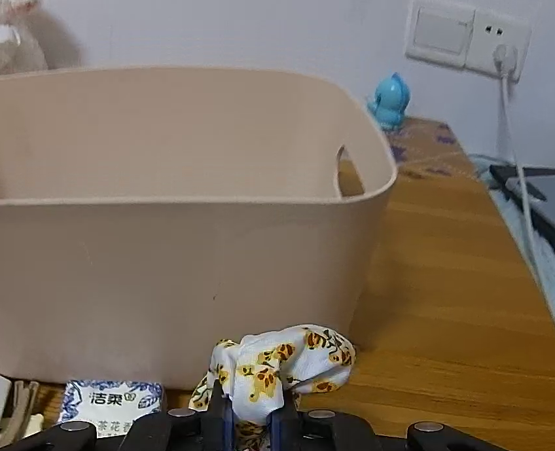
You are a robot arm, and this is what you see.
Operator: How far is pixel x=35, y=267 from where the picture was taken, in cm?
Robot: Approximately 17.3 centimeters.
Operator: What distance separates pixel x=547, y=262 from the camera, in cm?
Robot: Approximately 49.3 centimeters.
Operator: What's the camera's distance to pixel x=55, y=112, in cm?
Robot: Approximately 33.9 centimeters.
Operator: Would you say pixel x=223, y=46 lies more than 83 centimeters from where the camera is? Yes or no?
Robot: No.
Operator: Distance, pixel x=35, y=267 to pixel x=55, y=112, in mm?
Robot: Approximately 210 millimeters.
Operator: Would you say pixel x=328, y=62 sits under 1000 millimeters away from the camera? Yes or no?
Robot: Yes.
